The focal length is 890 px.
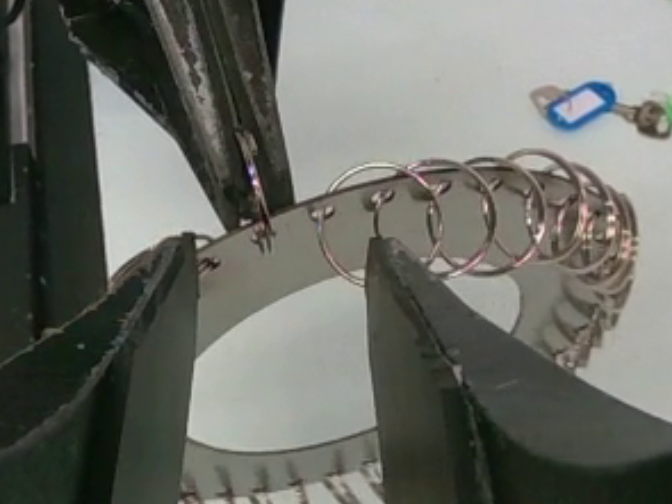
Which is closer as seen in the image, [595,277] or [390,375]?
[390,375]

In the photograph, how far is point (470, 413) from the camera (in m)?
0.08

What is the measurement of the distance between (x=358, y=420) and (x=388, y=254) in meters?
0.33

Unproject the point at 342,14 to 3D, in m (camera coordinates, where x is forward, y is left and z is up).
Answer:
(0.583, -0.004, 0.158)

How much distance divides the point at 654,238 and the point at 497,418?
45.7cm

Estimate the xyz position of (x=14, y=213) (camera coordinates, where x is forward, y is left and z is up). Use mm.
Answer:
(502, 184, 22)

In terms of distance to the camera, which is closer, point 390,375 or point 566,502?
point 566,502

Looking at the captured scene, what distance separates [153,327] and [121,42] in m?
0.10

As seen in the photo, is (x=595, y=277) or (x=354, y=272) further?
(x=595, y=277)

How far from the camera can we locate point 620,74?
56.1 cm

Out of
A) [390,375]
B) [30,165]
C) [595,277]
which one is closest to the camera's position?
[390,375]

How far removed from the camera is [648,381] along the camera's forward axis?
46.3cm

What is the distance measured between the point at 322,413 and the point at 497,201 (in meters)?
0.30

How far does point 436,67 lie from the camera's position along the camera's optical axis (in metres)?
0.56

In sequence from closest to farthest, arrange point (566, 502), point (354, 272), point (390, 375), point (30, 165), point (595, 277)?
point (566, 502), point (390, 375), point (354, 272), point (595, 277), point (30, 165)

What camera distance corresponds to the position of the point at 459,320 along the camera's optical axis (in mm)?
106

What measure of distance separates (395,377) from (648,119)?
0.48 meters

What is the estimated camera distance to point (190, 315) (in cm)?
13.5

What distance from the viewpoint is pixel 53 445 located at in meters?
0.07

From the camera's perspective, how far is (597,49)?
571mm

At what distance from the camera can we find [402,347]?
3.85 inches

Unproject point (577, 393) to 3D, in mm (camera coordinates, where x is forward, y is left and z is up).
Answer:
(86, -22, -13)

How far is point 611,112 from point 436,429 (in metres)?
0.51
